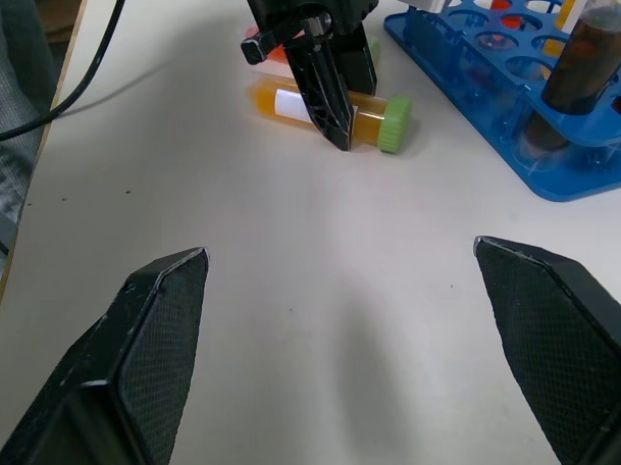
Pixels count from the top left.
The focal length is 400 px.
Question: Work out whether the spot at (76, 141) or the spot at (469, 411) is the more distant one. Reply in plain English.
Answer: Between the spot at (76, 141) and the spot at (469, 411), the one lying at greater depth is the spot at (76, 141).

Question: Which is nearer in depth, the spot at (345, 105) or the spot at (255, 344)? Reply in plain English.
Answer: Between the spot at (255, 344) and the spot at (345, 105), the nearer to the camera turns out to be the spot at (255, 344).

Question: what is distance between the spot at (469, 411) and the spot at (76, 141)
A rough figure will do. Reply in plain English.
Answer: A string stretched from the spot at (469, 411) to the spot at (76, 141) would measure 27 cm.

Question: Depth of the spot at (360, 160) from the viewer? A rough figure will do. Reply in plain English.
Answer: In camera coordinates, the spot at (360, 160) has a depth of 25 cm.

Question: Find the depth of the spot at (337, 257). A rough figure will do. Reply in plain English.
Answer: The camera is separated from the spot at (337, 257) by 20 cm.

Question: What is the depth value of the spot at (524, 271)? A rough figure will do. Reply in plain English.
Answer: From the lens, the spot at (524, 271) is about 8 cm away.

